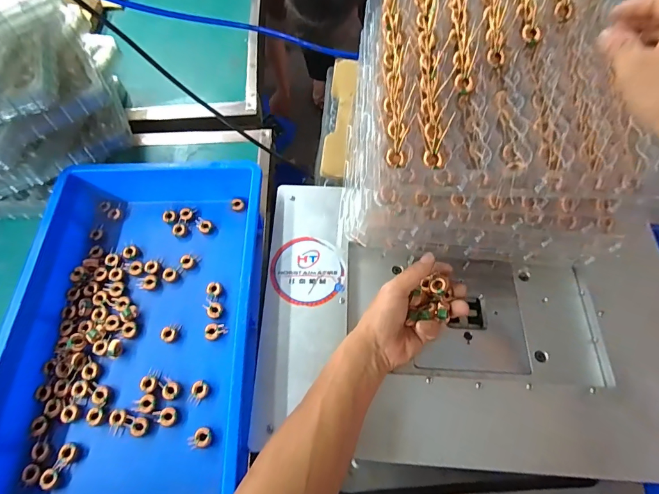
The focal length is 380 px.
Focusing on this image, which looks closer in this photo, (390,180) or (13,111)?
(390,180)

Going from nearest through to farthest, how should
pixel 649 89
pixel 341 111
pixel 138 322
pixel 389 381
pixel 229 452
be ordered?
pixel 649 89 < pixel 229 452 < pixel 389 381 < pixel 138 322 < pixel 341 111

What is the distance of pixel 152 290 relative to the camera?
50.8cm

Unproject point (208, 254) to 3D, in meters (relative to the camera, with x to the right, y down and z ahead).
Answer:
(-0.178, 0.011, 0.539)

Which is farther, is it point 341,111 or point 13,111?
point 341,111

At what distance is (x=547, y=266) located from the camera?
50.9 cm

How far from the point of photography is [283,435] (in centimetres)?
36.4

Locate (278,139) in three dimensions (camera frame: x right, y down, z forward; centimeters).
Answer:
(-21.1, -43.6, 151.5)

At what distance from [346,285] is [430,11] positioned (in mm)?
338

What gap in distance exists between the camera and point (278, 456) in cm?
34.8

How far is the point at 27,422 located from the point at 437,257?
0.537 meters

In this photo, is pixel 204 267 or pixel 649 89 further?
pixel 204 267

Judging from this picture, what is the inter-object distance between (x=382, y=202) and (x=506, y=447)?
0.958 feet

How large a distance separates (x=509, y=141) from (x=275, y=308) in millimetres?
324

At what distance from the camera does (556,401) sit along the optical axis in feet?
1.411

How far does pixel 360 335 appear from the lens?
40.8 cm

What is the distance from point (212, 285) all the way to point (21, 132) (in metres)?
0.339

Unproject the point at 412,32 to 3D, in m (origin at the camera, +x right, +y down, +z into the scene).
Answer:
(0.093, -0.243, 0.433)

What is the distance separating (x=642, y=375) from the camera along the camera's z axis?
1.470 feet

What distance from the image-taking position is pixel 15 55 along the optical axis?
453mm

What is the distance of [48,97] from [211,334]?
14.68 inches

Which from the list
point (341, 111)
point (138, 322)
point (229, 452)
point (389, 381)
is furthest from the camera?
point (341, 111)

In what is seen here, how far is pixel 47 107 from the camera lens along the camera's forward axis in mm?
473
